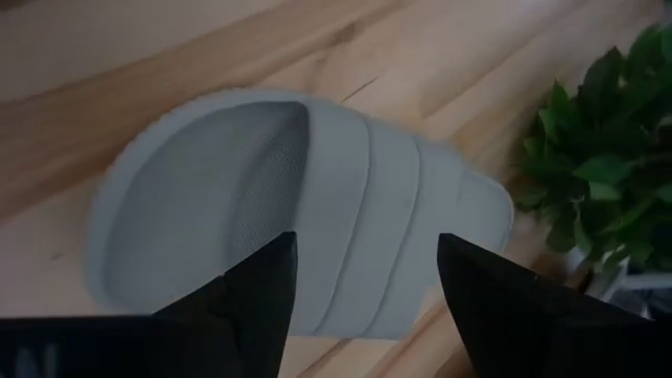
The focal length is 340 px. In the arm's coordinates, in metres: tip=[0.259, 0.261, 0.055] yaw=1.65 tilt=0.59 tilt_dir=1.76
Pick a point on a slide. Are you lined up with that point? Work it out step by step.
Slide: pixel (306, 200)
Going straight down, the gripper lands at: (344, 237)
Gap right in the image ≈ -0.013 m
Gap up in the image ≈ 0.015 m
Image right, in the arm's axes = (cos(yaw), sin(yaw)) = (cos(1.65), sin(1.65)) = (-0.079, 0.997)
Image up, in the arm's axes = (-sin(yaw), cos(yaw)) = (-0.997, -0.079)
Move = gap right × image right + gap up × image up = -0.013 × (-0.079, 0.997) + 0.015 × (-0.997, -0.079) = (-0.014, -0.014) m
Goal = tip + move = (0.259, 0.261) + (-0.014, -0.014) = (0.245, 0.247) m
Length of the move = √((-0.014)² + (-0.014)²) = 0.01980 m
Lined up (within 0.02 m)? 0.01980 < 0.02, so yes
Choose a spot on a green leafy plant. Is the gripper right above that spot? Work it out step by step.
Green leafy plant: pixel (604, 158)
Going straight down, the gripper lands at: (344, 237)
Gap right in the image ≈ 0.210 m
Gap up in the image ≈ 0.007 m
Image right, in the arm's axes = (cos(yaw), sin(yaw)) = (cos(1.65), sin(1.65)) = (-0.079, 0.997)
Image up, in the arm's axes = (-sin(yaw), cos(yaw)) = (-0.997, -0.079)
Move = gap right × image right + gap up × image up = 0.210 × (-0.079, 0.997) + 0.007 × (-0.997, -0.079) = (-0.024, 0.209) m
Goal = tip + move = (0.259, 0.261) + (-0.024, 0.209) = (0.235, 0.470) m
Length of the move = √((-0.024)² + 0.209²) = 0.210 m
Lined up (within 0.02 m)? 0.210 ≥ 0.02, so no
